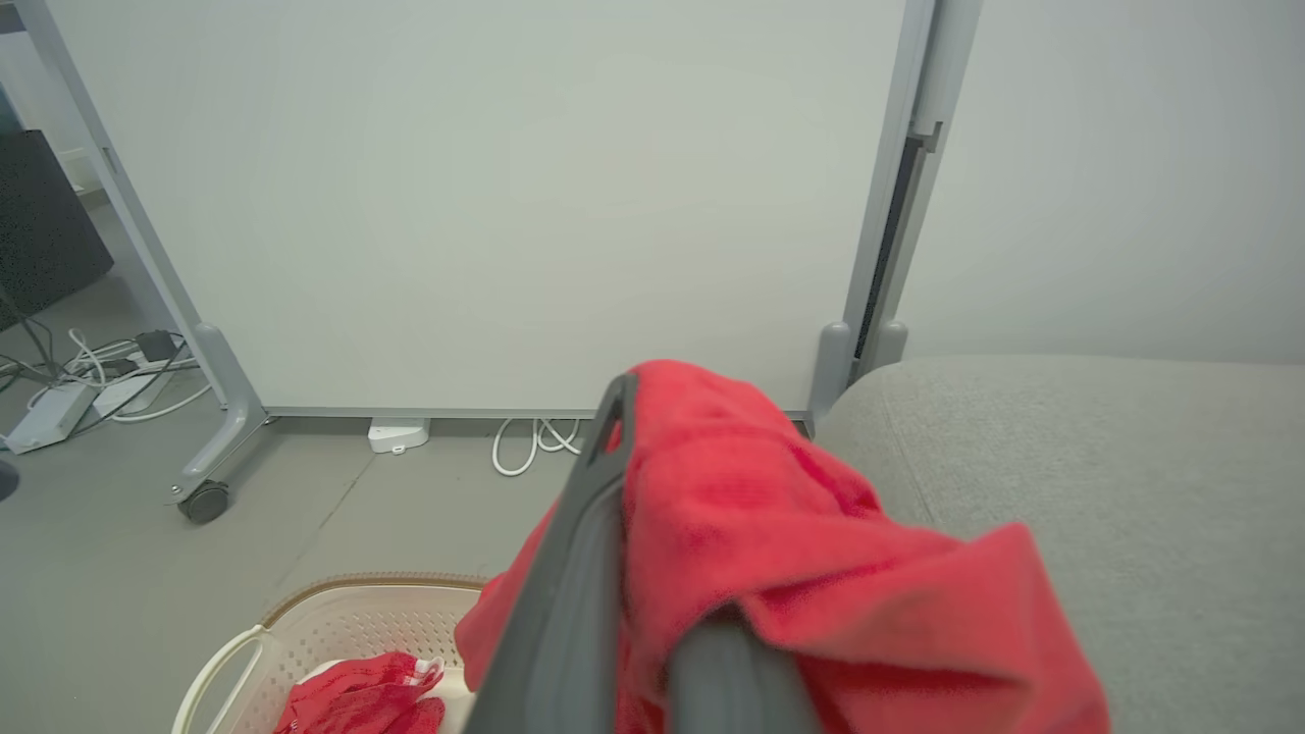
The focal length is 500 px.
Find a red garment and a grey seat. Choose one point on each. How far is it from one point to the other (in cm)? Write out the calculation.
Red garment: pixel (355, 699), depth ≈ 40.2 cm
Grey seat: pixel (1130, 452), depth ≈ 30.3 cm
Gap in the image plane ≈ 59.4 cm
Depth gap = 40.2 - 30.3 = 9.9 cm
Straight-line distance = √(gap in the image plane² + depth gap²) = √(59.4² + 9.9²) = 60.2 cm
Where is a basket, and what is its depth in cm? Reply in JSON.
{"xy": [369, 615], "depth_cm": 49.4}
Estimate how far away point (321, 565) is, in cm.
66.8
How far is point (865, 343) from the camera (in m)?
0.720
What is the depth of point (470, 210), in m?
0.629
